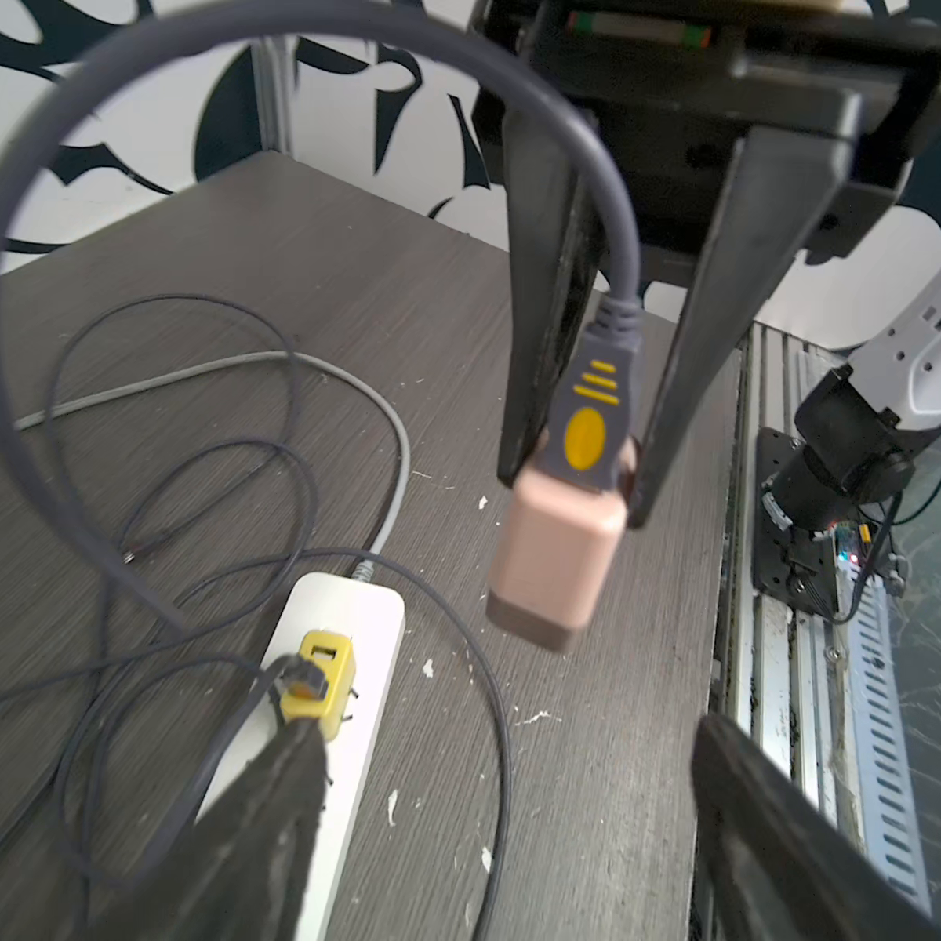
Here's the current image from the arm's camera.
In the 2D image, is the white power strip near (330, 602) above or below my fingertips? above
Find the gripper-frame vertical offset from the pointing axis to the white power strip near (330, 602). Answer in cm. down 14.3
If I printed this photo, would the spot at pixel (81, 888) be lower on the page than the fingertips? yes
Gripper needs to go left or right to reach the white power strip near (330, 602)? left
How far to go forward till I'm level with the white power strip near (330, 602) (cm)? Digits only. 19.7
